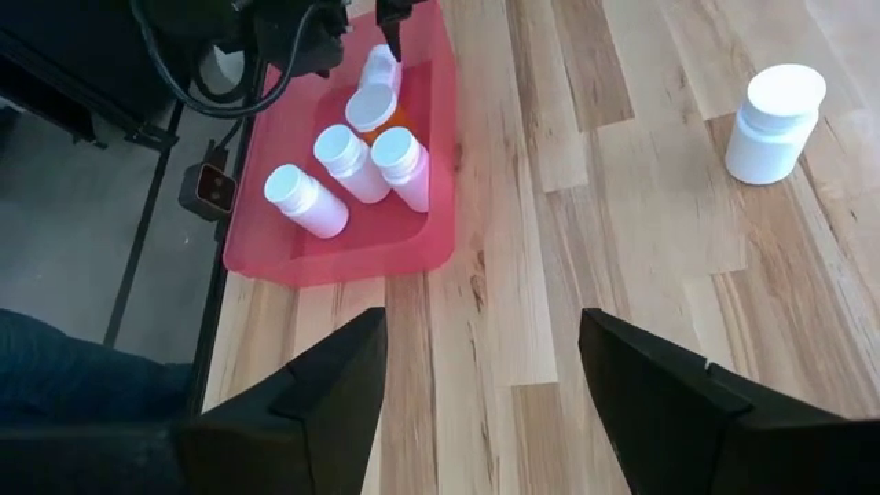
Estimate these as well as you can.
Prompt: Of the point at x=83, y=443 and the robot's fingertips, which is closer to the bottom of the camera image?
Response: The point at x=83, y=443 is closer to the bottom edge than the robot's fingertips.

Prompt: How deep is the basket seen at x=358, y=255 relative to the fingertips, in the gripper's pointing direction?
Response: About 21.0 cm along the axis.

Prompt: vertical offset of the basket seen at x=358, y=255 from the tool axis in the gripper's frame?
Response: It's 6.5 cm down.

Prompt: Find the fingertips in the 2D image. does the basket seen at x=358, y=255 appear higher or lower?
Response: In the 2D image, the basket seen at x=358, y=255 appears higher than the fingertips.

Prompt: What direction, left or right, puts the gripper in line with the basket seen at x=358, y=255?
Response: Left, judging by the image.

